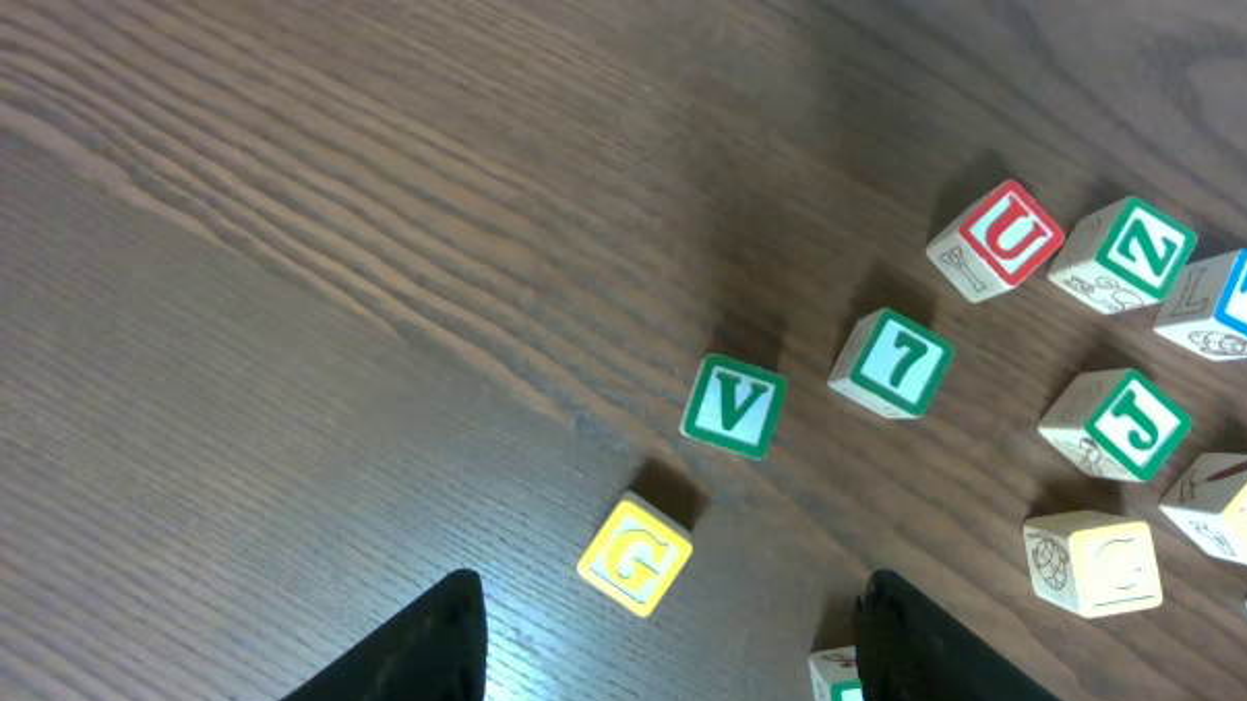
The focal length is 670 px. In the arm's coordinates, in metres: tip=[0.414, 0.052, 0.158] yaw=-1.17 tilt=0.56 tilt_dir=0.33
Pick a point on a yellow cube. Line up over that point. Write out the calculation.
Yellow cube: at (642, 549)
Where the gripper would land: (644, 511)
Offset right in the picture ≈ 0.000 m
Offset up in the picture ≈ -0.013 m
Picture right, in the arm's axes = (cos(yaw), sin(yaw)) = (cos(-1.17), sin(-1.17)) = (0.390, -0.921)
Picture up, in the arm's axes = (-sin(yaw), cos(yaw)) = (0.921, 0.390)
Move = offset right × picture right + offset up × picture up = 0.000 × (0.390, -0.921) + (-0.013) × (0.921, 0.390) = (-0.012, -0.005) m
Goal = tip + move = (0.414, 0.052) + (-0.012, -0.005) = (0.402, 0.047) m
Length of the move = √((-0.012)² + (-0.005)²) = 0.013 m
Lined up to begin with (within 0.02 m)? 0.013 < 0.02, so yes
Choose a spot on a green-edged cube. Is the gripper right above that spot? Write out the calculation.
Green-edged cube: at (737, 395)
Where the gripper would land: (644, 511)
Offset right in the picture ≈ 0.032 m
Offset up in the picture ≈ 0.040 m
Picture right, in the arm's axes = (cos(yaw), sin(yaw)) = (cos(-1.17), sin(-1.17)) = (0.390, -0.921)
Picture up, in the arm's axes = (-sin(yaw), cos(yaw)) = (0.921, 0.390)
Move = offset right × picture right + offset up × picture up = 0.032 × (0.390, -0.921) + 0.040 × (0.921, 0.390) = (0.049, -0.014) m
Goal = tip + move = (0.414, 0.052) + (0.049, -0.014) = (0.463, 0.038) m
Length of the move = √(0.049² + (-0.014)²) = 0.051 m
Lined up (within 0.02 m)? 0.051 ≥ 0.02, so no
